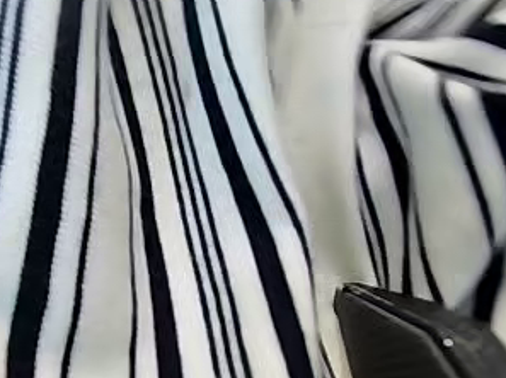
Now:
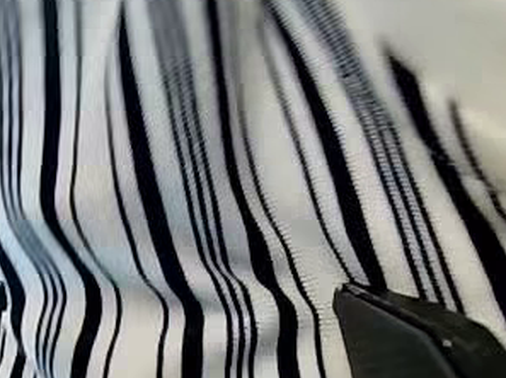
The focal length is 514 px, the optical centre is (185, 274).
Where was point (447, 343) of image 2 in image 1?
on the gripper
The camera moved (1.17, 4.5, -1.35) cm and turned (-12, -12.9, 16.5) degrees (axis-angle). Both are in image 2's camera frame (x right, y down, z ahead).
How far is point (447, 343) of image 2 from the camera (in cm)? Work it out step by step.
Same point in image 1: it moves with the camera, so can't triangulate
Estimated depth ≈ 6.8 cm
